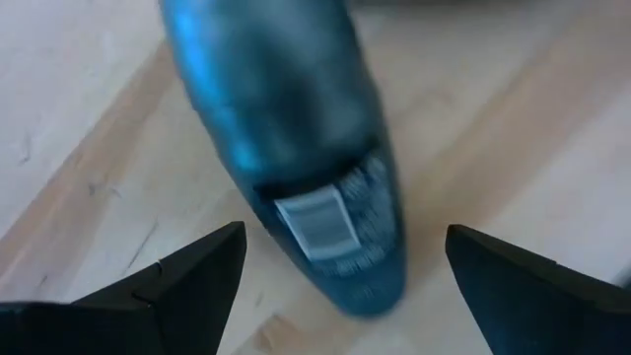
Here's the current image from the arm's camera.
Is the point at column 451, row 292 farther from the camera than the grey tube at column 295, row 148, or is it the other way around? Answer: point at column 451, row 292
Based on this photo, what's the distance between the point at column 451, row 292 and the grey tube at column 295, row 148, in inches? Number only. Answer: 3.7
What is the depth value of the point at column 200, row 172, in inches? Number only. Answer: 4.2
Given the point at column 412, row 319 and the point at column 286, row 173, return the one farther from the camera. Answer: point at column 412, row 319
